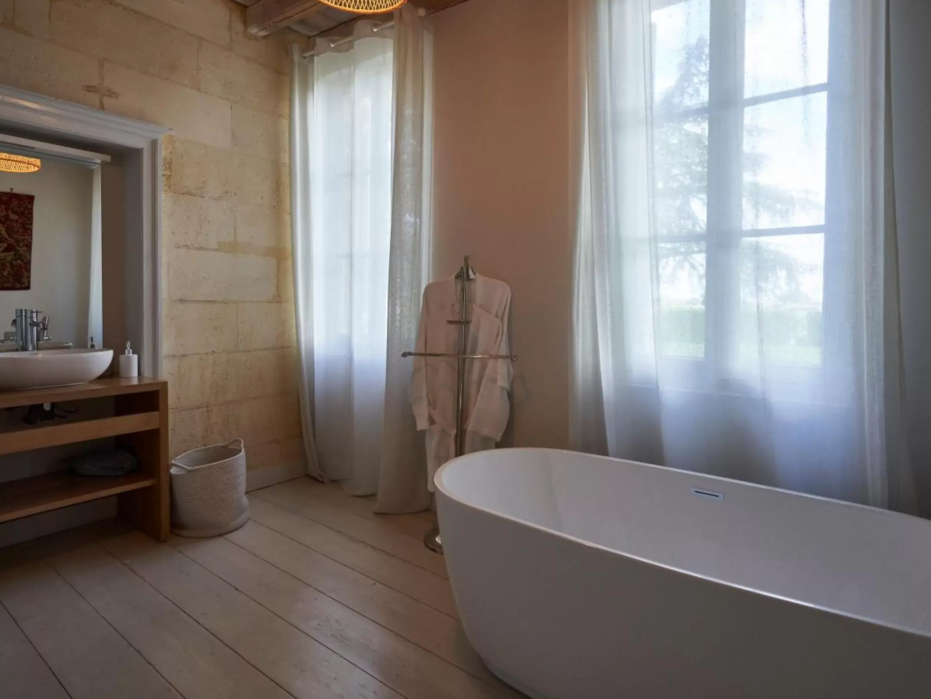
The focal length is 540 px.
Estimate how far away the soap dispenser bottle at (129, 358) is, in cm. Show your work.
Edge pixels: (128, 341), (128, 378)
Real span ≈ 17.8 cm
Apparent span = 378 − 341 = 37 px
Depth = focal length × real span / apparent span = 540 × 17.8 / 37 = 259.8 cm
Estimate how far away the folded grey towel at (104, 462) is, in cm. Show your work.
Edge pixels: (69, 464), (137, 461)
Real span ≈ 31.0 cm
Apparent span = √((137 − 69)² + (464 − 461)²) = 68 px
Depth = focal length × real span / apparent span = 540 × 31.0 / 68 = 246.2 cm
